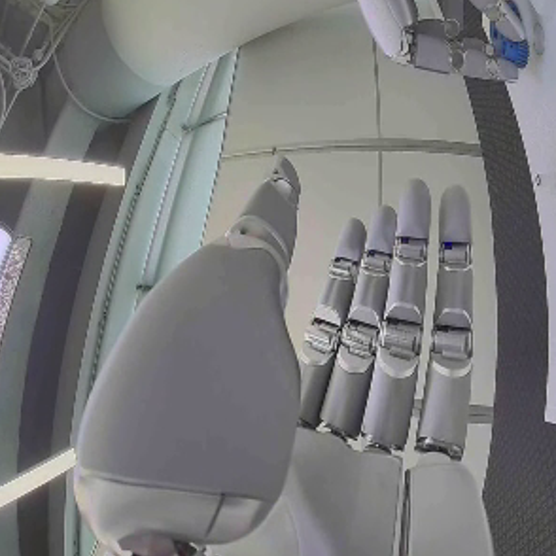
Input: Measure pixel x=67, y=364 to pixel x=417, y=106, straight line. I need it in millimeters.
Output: 2621 millimeters
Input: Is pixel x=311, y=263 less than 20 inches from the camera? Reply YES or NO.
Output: NO
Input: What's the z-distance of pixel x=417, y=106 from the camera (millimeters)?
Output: 1120 millimeters
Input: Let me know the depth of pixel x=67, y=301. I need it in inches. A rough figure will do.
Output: 63 inches
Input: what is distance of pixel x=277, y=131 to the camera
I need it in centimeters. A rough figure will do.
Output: 143 centimeters
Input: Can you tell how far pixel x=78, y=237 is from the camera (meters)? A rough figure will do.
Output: 1.68 meters
